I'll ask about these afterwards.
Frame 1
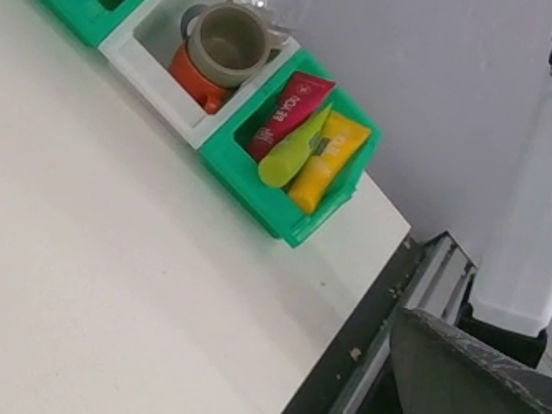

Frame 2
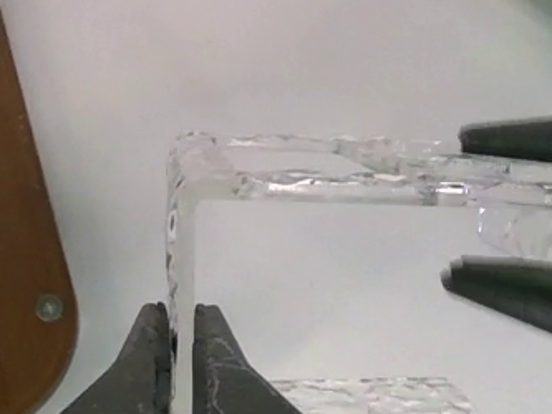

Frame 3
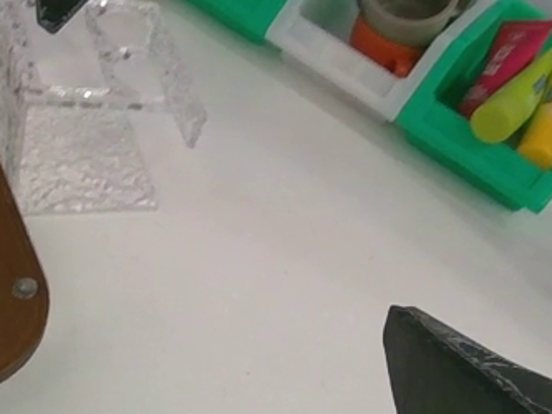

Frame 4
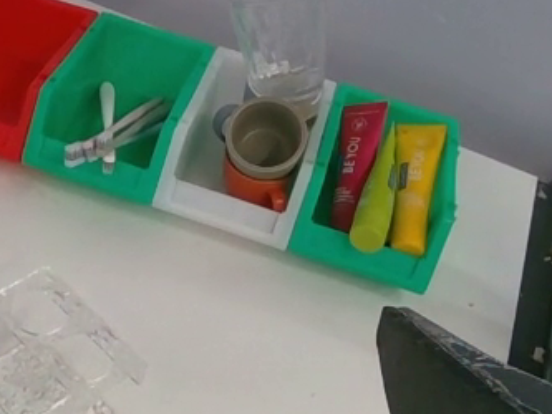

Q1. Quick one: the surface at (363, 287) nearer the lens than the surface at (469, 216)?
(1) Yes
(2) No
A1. (1)

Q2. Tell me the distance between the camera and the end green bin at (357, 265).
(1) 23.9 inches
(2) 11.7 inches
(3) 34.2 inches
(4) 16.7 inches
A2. (1)

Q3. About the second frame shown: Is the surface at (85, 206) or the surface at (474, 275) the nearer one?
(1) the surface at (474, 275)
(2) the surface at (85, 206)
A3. (1)

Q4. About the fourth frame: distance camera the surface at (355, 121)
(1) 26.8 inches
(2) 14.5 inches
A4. (1)

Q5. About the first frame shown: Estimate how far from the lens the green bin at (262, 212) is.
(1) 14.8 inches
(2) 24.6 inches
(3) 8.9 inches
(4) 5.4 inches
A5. (2)

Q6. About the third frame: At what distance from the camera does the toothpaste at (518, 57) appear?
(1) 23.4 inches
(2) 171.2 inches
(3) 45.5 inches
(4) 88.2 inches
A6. (1)

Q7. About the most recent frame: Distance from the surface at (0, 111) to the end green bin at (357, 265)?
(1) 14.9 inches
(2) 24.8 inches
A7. (1)

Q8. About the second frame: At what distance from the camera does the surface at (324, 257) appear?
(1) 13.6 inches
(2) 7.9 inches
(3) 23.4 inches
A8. (1)

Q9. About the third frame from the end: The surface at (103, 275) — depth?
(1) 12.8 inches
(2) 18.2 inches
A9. (1)

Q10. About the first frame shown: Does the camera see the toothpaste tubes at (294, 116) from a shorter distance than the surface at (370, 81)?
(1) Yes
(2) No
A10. (1)

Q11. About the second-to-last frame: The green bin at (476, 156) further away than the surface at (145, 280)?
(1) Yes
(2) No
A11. (1)

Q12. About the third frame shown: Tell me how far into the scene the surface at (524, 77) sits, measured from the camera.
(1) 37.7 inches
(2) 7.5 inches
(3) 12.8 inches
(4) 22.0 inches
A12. (4)

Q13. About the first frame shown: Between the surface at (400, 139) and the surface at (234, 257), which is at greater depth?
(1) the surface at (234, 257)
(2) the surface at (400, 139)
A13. (2)

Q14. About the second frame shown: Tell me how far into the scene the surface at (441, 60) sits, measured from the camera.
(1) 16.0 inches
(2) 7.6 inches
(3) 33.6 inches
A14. (1)

